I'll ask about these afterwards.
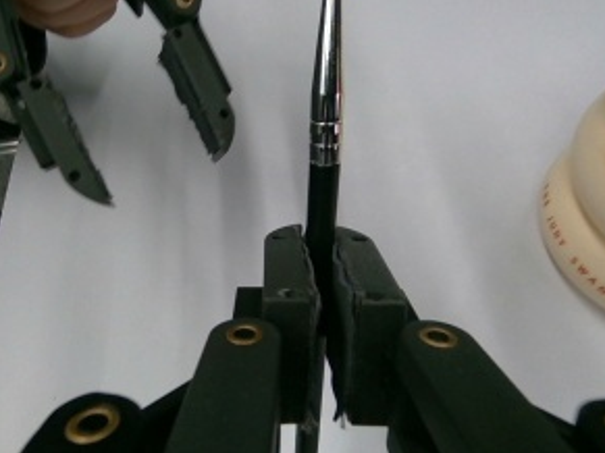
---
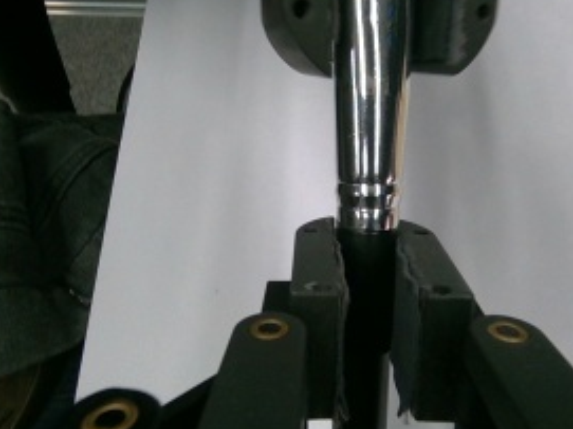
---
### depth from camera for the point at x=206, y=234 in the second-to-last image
The camera is 9.0 inches from the point at x=206, y=234 in the second-to-last image.

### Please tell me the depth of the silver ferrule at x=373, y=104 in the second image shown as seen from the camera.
Roughly 3.1 inches from the viewpoint.

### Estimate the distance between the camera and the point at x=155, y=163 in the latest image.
Depth: 7.7 inches.

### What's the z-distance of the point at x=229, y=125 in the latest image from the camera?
Looks like 8.0 inches.

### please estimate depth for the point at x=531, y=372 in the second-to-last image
About 7.3 inches.

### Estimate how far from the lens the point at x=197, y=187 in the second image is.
Roughly 7.5 inches from the viewpoint.

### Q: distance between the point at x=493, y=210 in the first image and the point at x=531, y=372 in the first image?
They're about 3.1 inches apart.

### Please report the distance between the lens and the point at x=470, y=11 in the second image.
2.8 inches.

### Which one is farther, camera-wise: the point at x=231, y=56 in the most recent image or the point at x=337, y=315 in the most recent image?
That's the point at x=231, y=56 in the most recent image.

